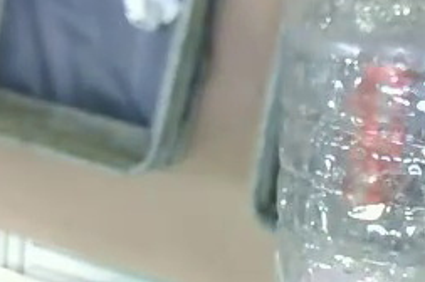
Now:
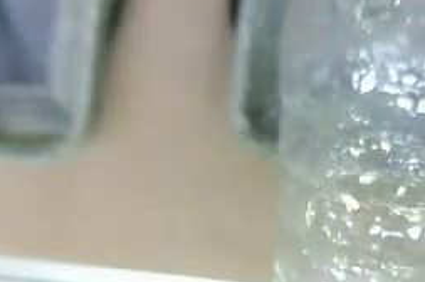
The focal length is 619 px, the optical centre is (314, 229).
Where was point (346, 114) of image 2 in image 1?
moved
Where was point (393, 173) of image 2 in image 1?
moved
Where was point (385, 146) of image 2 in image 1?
moved
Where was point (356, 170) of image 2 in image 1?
moved
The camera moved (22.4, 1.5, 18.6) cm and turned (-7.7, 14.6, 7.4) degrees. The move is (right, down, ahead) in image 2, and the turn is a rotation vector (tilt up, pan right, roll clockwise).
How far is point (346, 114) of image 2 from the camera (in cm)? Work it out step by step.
In image 1: it moved, so can't triangulate
Depth ≈ 8.8 cm
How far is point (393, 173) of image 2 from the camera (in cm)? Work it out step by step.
In image 1: it moved, so can't triangulate
Depth ≈ 8.8 cm
